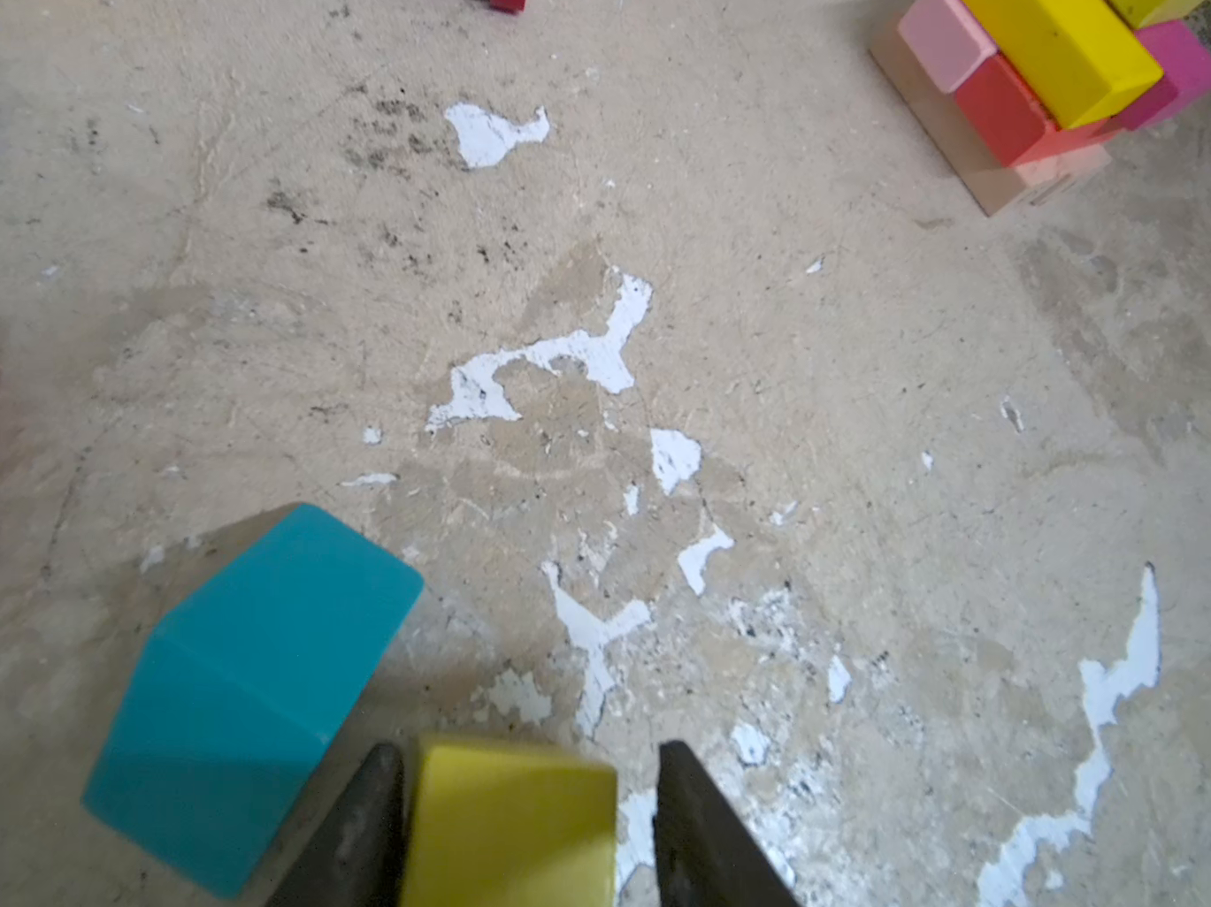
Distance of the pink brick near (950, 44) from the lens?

Roughly 7.5 inches.

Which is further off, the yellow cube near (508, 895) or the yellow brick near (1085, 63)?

The more distant is the yellow brick.

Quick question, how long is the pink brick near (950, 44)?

It's about 1.2 inches long.

